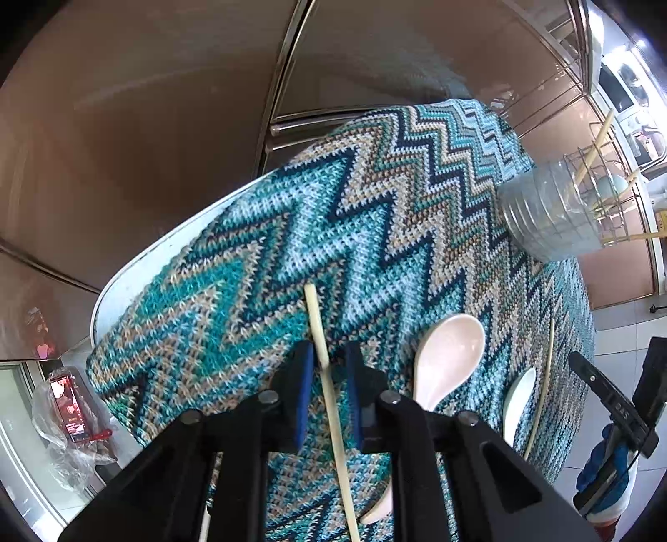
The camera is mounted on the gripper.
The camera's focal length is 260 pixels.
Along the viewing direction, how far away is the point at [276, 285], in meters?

0.120

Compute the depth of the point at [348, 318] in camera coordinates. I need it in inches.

5.1

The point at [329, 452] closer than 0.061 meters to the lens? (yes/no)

no

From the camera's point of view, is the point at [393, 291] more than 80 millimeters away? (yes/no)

yes

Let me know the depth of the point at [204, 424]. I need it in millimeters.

66

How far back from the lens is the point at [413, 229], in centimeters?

16.1

